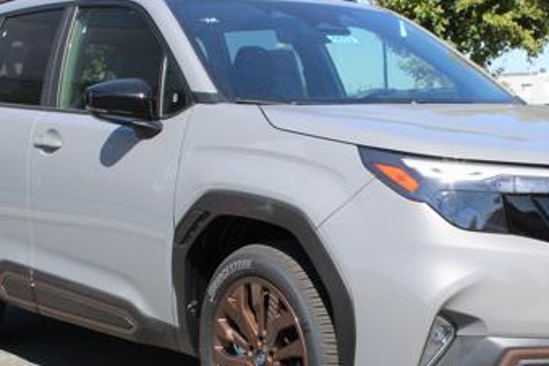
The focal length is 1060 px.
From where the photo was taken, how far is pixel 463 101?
4.59 m

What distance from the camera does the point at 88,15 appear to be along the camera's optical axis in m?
5.10

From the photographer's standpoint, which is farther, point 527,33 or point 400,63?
point 527,33

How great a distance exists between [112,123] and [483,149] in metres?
1.86

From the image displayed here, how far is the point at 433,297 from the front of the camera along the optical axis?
3277mm

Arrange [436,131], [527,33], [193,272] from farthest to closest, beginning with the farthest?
[527,33]
[193,272]
[436,131]

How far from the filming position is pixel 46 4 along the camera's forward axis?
17.9 feet

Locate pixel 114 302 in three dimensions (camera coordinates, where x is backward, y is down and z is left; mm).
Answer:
(-4539, 503, 675)

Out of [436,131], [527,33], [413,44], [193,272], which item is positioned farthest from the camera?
[527,33]

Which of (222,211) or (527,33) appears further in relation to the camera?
(527,33)

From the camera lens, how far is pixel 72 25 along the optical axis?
16.9ft

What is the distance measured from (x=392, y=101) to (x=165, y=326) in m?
1.30

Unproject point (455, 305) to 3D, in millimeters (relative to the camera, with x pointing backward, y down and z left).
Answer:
(-3268, 380, -563)

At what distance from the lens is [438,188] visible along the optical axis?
333cm

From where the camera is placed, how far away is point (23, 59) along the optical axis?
5.51 meters

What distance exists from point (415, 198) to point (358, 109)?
29.7 inches

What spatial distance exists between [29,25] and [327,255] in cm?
271

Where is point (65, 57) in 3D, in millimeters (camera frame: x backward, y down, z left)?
(-5144, -597, 991)

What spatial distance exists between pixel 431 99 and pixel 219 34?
0.94 meters

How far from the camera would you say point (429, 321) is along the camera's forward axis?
10.8ft

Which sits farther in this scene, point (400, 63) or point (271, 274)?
point (400, 63)

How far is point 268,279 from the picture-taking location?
3.78 meters

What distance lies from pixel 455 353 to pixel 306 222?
26.9 inches
